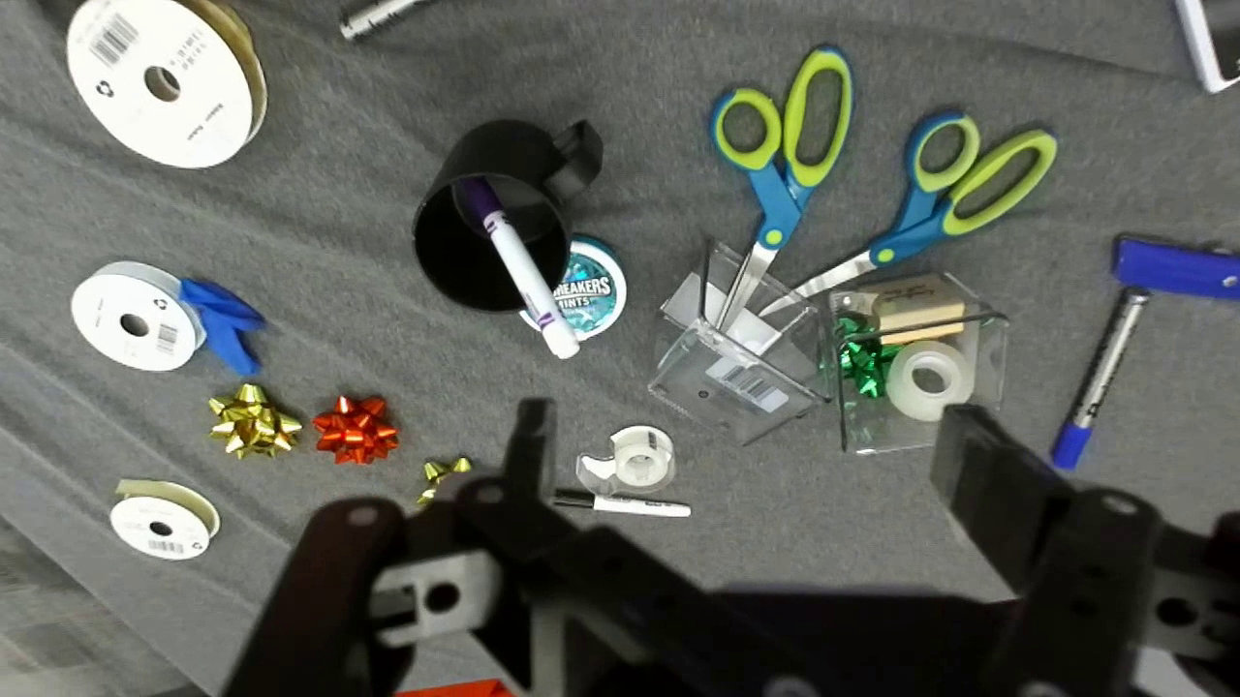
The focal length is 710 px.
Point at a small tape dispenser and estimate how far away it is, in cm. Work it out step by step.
Location: (639, 468)
Endpoints: (576, 463), (674, 457)
Size in the image = sqrt((674 - 576)^2 + (463 - 457)^2) = 98 px
True size ≈ 8.3 cm
Distance from the camera = focal length * true size / size in the image = 710 * 8.3 / 98 = 60.1 cm
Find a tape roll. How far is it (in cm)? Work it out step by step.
Location: (932, 356)
Endpoints: (890, 371), (972, 391)
Size in the image = sqrt((972 - 890)^2 + (391 - 371)^2) = 84 px
True size ≈ 5.6 cm
Distance from the camera = focal length * true size / size in the image = 710 * 5.6 / 84 = 47.3 cm
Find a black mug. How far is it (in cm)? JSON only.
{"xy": [540, 167], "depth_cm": 39.9}
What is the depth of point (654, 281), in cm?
49.3
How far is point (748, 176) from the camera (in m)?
0.44
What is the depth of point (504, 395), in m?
0.56
